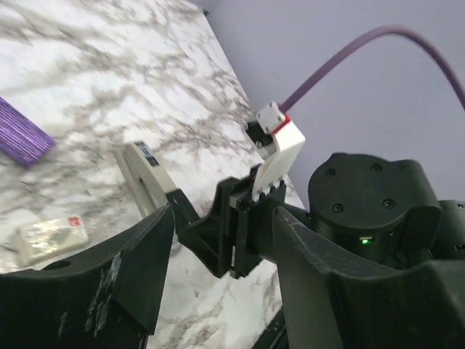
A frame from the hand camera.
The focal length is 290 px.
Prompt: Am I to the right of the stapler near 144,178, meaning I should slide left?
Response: Yep

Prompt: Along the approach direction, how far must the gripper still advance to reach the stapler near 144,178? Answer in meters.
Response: 0.141 meters

